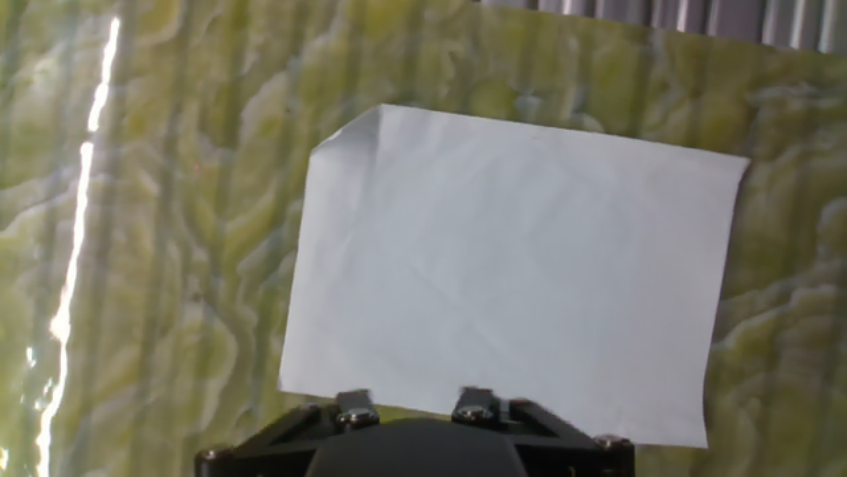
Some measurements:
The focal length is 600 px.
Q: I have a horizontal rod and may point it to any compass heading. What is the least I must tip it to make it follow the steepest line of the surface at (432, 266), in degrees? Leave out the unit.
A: 0
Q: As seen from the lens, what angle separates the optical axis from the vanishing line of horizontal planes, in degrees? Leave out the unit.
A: 87
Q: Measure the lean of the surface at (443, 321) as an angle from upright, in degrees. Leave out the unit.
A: 89
